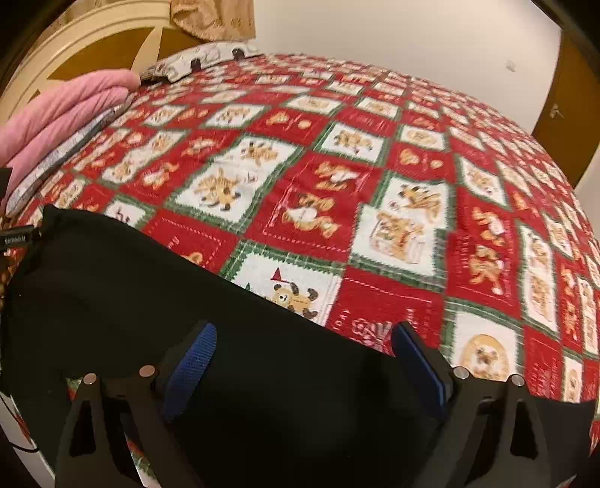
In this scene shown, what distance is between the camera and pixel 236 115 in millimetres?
312

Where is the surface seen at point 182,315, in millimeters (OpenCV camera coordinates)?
(-75, 36, 128)

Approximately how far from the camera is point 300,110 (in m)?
0.324

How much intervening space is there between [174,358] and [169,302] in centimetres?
6.9

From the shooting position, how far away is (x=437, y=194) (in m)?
0.221

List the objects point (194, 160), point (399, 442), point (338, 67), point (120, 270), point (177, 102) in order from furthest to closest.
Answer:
point (338, 67) → point (177, 102) → point (194, 160) → point (120, 270) → point (399, 442)

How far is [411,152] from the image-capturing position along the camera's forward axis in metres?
0.277

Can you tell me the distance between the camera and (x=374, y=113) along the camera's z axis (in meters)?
0.350

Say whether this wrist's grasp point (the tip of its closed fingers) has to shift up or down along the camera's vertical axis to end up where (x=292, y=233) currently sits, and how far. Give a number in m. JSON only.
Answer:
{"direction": "up", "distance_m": 0.057}

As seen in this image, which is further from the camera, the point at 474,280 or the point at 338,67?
the point at 338,67

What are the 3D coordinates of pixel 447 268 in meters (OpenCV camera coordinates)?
(0.124, 0.009, 0.168)

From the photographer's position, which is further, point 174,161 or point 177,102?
point 177,102

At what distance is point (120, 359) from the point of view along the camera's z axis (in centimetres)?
10.7

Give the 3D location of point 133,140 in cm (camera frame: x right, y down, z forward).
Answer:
(-30.9, -21.6, 29.6)

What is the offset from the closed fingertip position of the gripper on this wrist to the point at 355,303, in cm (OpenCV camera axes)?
(3.6, -0.5, 2.8)

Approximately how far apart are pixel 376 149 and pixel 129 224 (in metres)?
0.310

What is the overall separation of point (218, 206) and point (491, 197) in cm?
32.7

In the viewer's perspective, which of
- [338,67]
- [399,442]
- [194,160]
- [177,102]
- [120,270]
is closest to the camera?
[399,442]

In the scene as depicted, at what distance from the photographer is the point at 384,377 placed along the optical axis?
11.7 cm

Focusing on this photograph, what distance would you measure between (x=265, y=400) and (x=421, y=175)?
28.1 centimetres

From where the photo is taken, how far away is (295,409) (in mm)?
104

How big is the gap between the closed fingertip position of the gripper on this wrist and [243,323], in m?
0.036

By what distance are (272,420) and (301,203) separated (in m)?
0.175

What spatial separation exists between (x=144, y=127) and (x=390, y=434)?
56.2cm

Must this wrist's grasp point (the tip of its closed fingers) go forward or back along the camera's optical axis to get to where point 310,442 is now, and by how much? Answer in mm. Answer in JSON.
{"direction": "back", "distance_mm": 36}

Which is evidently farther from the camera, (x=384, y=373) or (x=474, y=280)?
(x=474, y=280)

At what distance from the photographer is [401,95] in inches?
17.46
